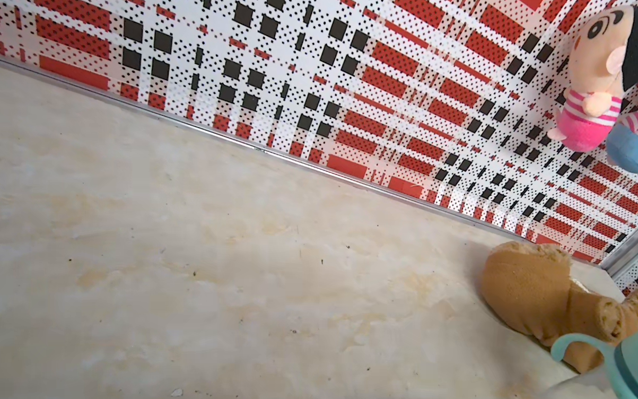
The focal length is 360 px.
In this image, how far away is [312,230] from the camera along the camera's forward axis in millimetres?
444

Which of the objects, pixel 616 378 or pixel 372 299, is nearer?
pixel 616 378

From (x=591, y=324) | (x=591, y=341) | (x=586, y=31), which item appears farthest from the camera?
(x=586, y=31)

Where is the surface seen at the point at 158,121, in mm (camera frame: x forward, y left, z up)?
(498, 188, 85)

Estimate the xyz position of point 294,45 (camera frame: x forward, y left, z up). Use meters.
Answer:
(0.509, 0.027, 0.188)

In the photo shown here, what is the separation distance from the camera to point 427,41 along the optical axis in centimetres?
49.7

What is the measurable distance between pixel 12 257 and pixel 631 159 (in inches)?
29.00

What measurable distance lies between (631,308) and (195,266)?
571 millimetres

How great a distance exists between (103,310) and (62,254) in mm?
59

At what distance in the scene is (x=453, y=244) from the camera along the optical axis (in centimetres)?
53.5

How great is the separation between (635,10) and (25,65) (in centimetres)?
72.5

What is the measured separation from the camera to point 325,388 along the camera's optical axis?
293 mm

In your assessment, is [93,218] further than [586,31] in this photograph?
No

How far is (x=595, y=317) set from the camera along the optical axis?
333 millimetres

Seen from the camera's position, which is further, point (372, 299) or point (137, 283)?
point (372, 299)

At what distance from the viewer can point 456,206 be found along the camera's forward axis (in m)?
0.661

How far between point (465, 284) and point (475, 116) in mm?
264

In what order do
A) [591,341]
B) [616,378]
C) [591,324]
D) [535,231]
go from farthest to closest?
[535,231] > [591,324] > [591,341] > [616,378]

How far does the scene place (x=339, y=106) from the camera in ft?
1.836

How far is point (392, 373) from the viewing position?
1.060 ft

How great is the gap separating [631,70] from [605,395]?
14.62 inches

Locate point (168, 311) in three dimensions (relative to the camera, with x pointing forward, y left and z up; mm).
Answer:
(308, 116, -85)

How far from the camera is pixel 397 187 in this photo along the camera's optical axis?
2.111 ft
